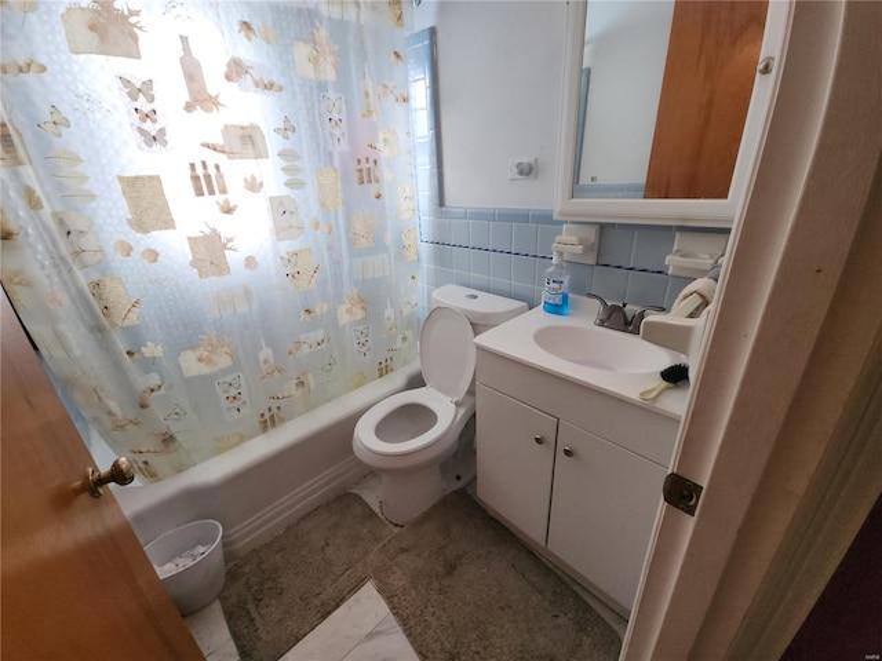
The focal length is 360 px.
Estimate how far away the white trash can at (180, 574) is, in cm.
117.9
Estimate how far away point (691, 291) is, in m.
0.55
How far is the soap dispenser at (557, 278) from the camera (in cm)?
127.1
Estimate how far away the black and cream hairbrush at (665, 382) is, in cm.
83.4
